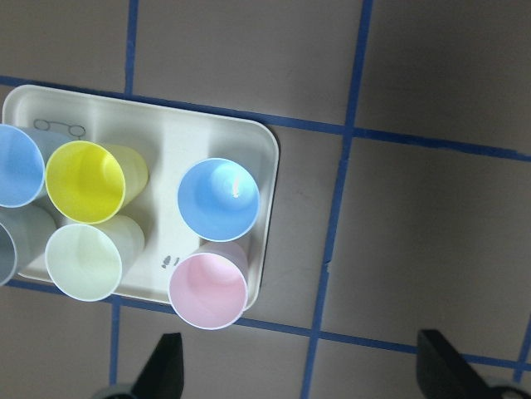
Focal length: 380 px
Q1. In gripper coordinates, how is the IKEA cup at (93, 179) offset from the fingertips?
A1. left by 19.1 cm / up by 5.5 cm / forward by 23.9 cm

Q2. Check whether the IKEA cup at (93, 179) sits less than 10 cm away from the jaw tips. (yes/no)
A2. no

